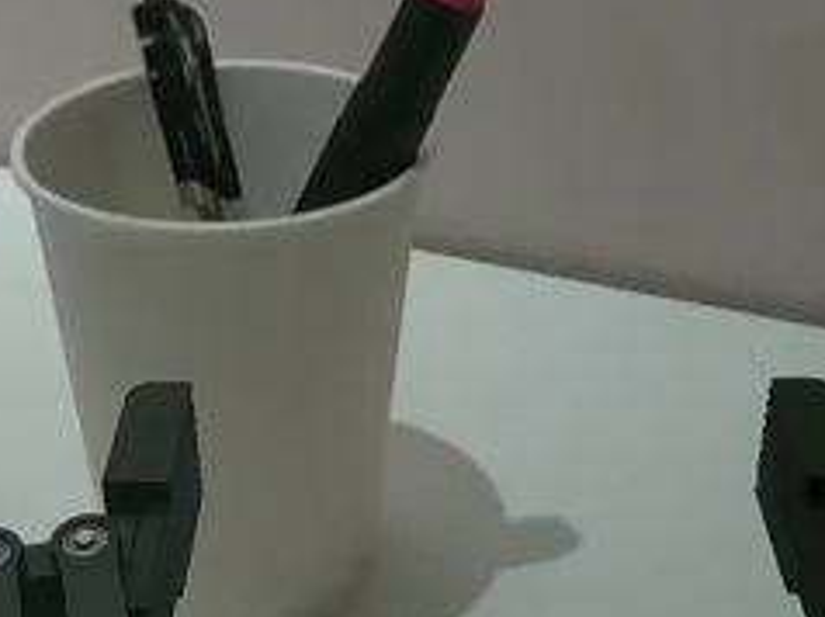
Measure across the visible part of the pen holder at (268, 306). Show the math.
Real size ≈ 7.1 cm
Edges: (73, 387), (401, 301)
Size in pixels = √((401 - 73)² + (387 - 301)²) = 339 px
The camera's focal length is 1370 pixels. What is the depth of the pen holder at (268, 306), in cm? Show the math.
Distance = focal length × real size / size in pixels = 1370 × 7.1 / 339 = 28.7 cm
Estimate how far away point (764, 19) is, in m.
0.415
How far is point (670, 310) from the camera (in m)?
0.450
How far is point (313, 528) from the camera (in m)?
0.299
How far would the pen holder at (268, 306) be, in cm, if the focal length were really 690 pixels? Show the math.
Distance = focal length × real size / size in pixels = 690 × 7.1 / 339 = 14.5 cm
